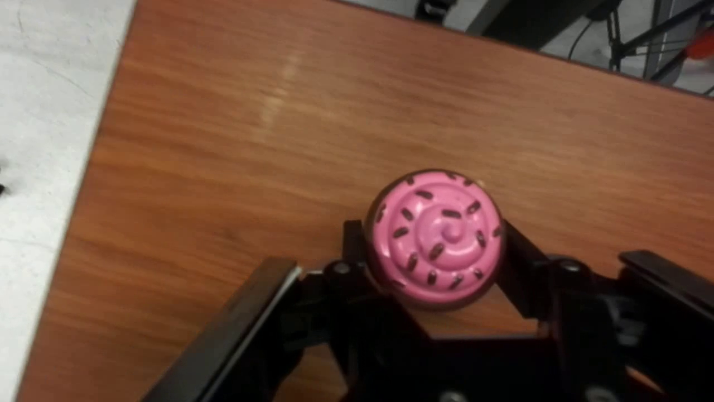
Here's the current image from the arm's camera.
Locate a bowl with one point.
I'd need a view that shows the bowl, and this one doesn't.
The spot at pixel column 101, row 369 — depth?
The camera is 20.2 centimetres from the spot at pixel column 101, row 369.
